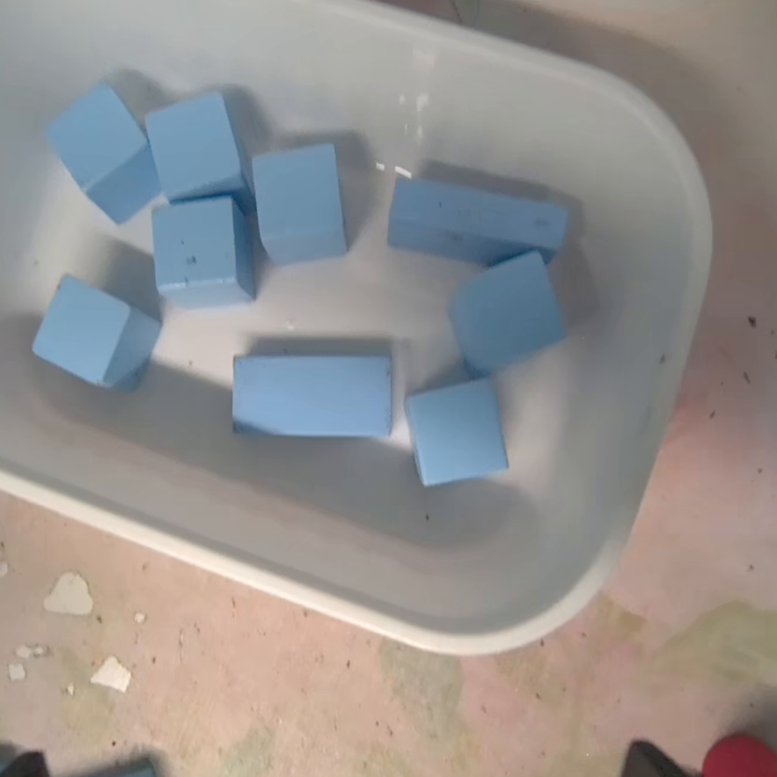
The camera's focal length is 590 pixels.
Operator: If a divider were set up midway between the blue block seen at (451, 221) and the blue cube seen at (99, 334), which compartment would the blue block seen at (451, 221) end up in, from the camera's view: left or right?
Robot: Right
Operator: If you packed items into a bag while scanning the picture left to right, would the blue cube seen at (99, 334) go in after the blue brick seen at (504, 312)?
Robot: No
